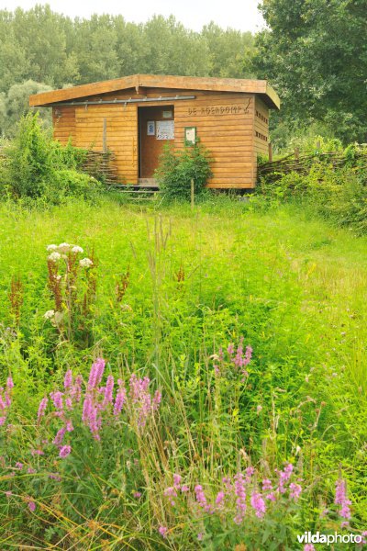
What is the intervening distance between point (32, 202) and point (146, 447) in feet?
37.2

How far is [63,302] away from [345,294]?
351 centimetres

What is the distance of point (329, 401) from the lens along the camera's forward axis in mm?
3264

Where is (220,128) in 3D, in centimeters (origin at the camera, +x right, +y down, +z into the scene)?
(113, -447, 1827)

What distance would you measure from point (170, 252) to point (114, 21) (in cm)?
7553

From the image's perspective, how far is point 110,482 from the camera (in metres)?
2.53

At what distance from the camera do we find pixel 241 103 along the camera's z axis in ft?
58.4

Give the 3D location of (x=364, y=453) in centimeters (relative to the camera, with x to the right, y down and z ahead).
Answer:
(83, 81, 276)

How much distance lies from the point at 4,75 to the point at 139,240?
5989 cm

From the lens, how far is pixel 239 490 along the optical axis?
209 centimetres

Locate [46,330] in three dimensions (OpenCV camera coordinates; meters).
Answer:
(-0.94, 0.38, 4.15)

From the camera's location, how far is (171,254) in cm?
486

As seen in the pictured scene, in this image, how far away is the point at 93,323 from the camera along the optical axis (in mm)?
4000

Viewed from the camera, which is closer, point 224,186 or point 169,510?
point 169,510

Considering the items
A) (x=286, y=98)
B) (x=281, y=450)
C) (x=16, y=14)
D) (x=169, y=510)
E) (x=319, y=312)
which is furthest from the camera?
(x=16, y=14)

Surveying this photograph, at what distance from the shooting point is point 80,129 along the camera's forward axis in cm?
2086

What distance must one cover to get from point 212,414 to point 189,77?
1733cm

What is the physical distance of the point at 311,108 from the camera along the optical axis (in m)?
28.3

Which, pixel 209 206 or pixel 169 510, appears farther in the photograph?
pixel 209 206

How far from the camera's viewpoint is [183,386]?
2902 millimetres

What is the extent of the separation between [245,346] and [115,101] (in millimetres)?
17657

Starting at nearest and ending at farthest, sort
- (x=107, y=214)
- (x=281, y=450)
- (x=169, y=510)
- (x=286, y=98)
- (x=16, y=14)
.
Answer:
1. (x=169, y=510)
2. (x=281, y=450)
3. (x=107, y=214)
4. (x=286, y=98)
5. (x=16, y=14)

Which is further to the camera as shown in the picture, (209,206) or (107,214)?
(209,206)
